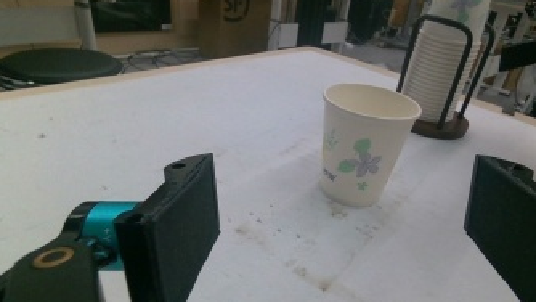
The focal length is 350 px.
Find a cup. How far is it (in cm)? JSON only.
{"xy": [350, 175], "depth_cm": 26.5}
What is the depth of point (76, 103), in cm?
36.1
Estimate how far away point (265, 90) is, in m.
0.477
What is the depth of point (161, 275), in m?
0.069
